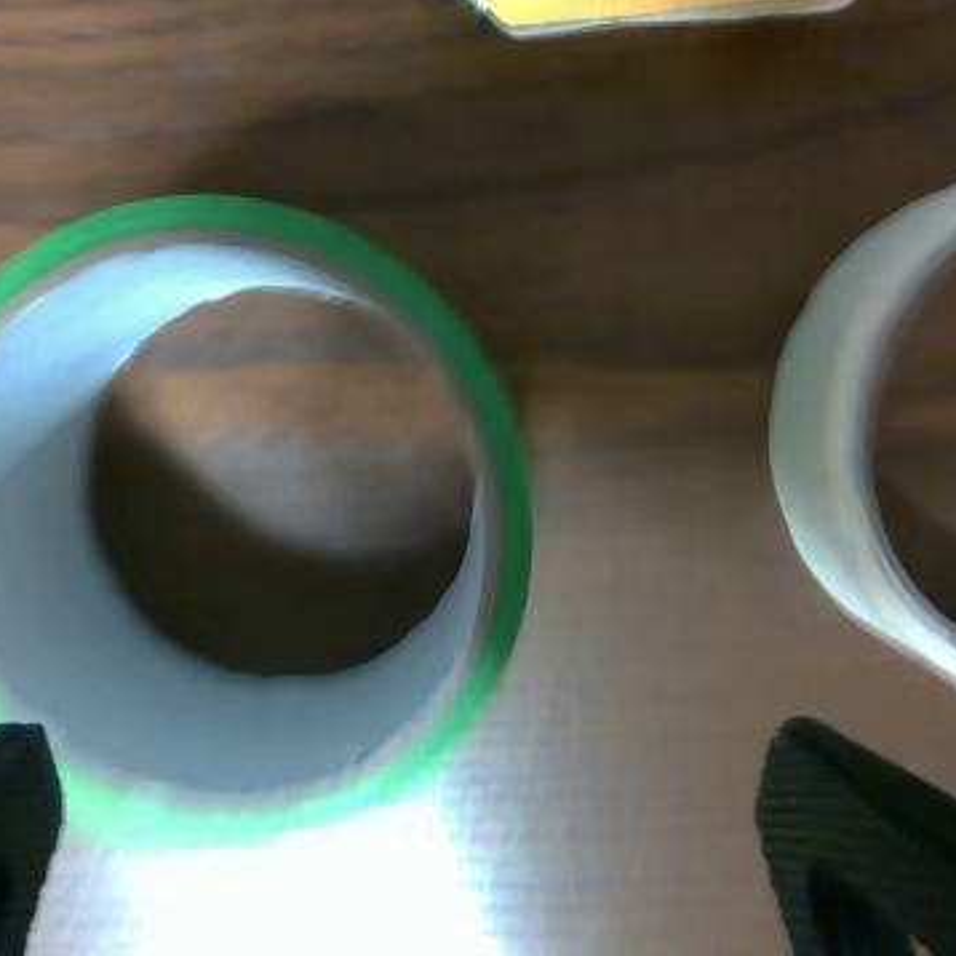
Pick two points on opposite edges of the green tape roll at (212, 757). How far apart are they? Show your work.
Real size ≈ 8.8 cm
Edge pixels: (202, 196), (202, 842)
Size in pixels = 842 − 196 = 646 px
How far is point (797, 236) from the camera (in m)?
0.152
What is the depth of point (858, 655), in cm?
15.9
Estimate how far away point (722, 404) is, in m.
0.156
